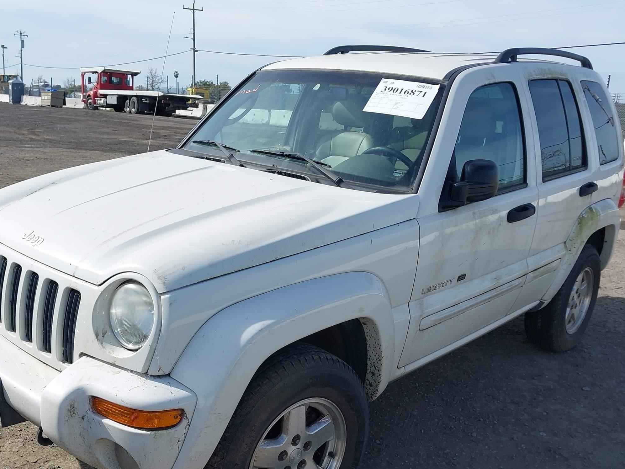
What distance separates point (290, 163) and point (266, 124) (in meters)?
0.56

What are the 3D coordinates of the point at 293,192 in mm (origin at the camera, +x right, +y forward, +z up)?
(-90, 2829, 189)

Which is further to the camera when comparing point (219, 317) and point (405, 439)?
point (405, 439)

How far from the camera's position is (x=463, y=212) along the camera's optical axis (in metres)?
3.10

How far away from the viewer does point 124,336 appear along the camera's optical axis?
211cm

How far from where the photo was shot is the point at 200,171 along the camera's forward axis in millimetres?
3234

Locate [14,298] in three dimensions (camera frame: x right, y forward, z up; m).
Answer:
(-1.24, 2.51, -0.27)

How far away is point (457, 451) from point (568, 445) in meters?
0.68

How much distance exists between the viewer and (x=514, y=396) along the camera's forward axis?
13.3ft

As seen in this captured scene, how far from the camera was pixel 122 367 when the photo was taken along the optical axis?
209cm

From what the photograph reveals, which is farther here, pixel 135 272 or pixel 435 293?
pixel 435 293

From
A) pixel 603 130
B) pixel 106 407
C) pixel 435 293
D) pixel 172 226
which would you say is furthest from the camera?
pixel 603 130

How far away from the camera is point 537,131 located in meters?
3.79

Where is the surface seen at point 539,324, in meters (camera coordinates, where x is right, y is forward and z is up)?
(1.65, 4.60, -0.66)

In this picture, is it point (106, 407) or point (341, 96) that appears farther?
point (341, 96)

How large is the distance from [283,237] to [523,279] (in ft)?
6.49

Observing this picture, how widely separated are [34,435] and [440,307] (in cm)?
219

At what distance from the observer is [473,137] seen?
10.8ft

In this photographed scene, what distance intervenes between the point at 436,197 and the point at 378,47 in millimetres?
2061

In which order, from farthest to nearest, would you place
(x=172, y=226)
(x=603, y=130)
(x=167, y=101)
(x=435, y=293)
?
(x=167, y=101)
(x=603, y=130)
(x=435, y=293)
(x=172, y=226)

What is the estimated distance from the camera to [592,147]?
4.39 m

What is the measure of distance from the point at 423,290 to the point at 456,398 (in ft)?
4.19

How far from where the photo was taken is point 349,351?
2.85 metres
